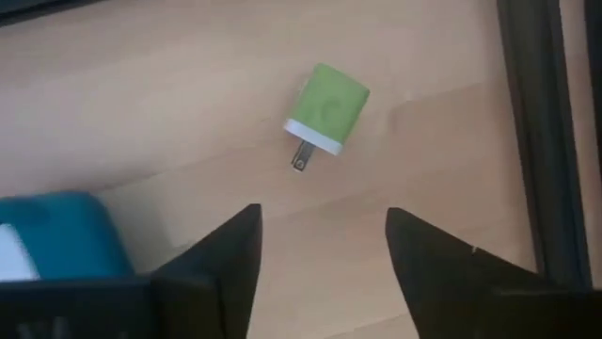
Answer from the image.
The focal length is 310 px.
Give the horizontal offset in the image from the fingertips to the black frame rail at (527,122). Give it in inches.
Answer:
Right: 5.1 inches
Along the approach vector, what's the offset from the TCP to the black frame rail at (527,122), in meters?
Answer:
0.091 meters
